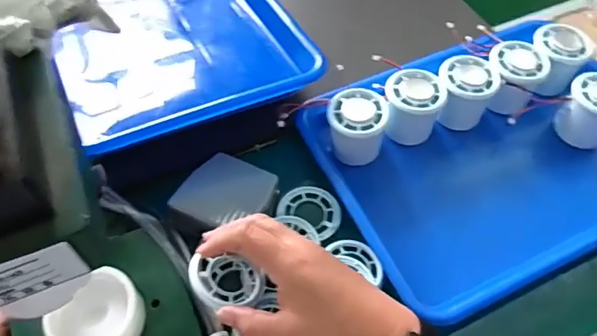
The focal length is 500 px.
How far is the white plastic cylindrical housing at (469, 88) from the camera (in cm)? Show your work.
Opposite edges: (468, 55), (468, 130)
True size ~ 7.8 cm
Size in pixels = 130 - 55 = 75 px
Depth = focal length * true size / size in pixels = 500 * 7.8 / 75 = 52.0 cm
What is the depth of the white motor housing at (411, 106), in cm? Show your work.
Opposite edges: (413, 68), (413, 145)
True size ~ 7.9 cm
Size in pixels = 145 - 68 = 77 px
Depth = focal length * true size / size in pixels = 500 * 7.9 / 77 = 51.3 cm
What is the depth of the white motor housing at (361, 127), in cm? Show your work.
Opposite edges: (357, 87), (357, 166)
True size ~ 7.7 cm
Size in pixels = 166 - 87 = 79 px
Depth = focal length * true size / size in pixels = 500 * 7.7 / 79 = 48.7 cm
